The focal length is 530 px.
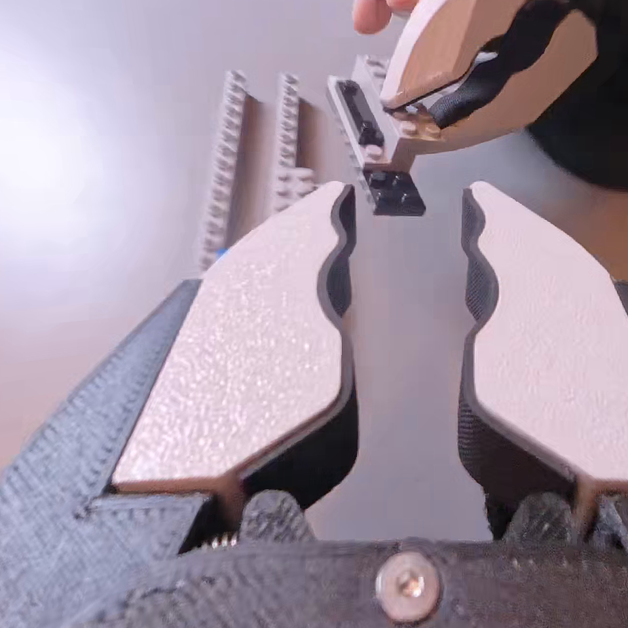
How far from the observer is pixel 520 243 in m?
0.097

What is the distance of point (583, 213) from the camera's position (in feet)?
0.736

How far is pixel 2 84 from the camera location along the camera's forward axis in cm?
25.9

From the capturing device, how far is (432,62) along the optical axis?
0.140m

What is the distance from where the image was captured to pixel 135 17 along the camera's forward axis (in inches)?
11.21

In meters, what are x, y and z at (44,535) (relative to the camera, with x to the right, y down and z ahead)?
(-0.027, 0.022, 0.068)

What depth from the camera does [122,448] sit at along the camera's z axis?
75 millimetres

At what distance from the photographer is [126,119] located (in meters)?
0.249

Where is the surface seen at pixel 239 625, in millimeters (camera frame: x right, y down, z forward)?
(-5, 27, 55)

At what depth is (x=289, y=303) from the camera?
0.301ft

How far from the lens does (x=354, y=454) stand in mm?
83
